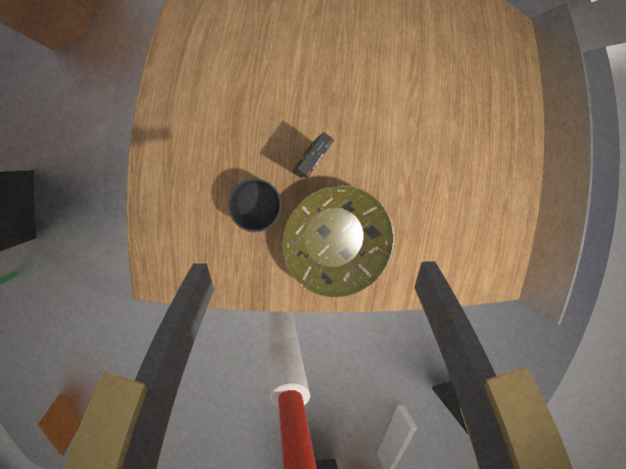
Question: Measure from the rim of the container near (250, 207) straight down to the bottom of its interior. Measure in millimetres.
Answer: 60 millimetres

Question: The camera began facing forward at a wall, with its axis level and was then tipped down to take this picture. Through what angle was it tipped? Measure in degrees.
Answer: 75 degrees

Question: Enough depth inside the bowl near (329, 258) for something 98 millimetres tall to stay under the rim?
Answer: nope

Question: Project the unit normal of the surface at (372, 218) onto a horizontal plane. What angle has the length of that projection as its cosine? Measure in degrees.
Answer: 41 degrees

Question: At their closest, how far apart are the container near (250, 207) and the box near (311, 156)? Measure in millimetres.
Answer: 38 millimetres

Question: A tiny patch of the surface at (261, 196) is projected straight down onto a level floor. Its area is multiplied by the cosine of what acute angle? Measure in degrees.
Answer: 0 degrees

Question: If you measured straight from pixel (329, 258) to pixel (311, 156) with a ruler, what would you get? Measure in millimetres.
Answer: 202 millimetres

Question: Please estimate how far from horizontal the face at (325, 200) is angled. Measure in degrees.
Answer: 48 degrees

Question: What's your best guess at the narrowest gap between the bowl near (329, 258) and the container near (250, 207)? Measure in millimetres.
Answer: 16 millimetres

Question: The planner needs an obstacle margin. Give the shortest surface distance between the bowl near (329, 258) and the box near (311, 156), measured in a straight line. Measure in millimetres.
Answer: 27 millimetres

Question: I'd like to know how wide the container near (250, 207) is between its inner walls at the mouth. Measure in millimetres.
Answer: 73 millimetres

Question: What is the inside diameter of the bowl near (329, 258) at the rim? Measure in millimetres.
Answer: 185 millimetres

